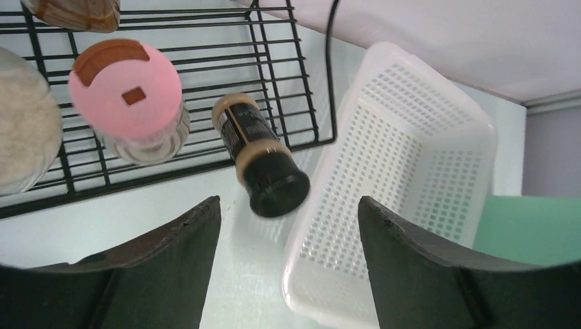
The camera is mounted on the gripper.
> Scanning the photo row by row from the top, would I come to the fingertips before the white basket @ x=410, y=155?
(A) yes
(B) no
(B) no
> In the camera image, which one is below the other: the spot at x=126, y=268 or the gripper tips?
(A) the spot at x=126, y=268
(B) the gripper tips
(A) the spot at x=126, y=268
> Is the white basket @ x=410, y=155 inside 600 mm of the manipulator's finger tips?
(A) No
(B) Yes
(B) Yes
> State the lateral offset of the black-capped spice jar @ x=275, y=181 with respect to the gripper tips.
9 mm left
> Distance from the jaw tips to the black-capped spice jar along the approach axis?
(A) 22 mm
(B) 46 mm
(A) 22 mm
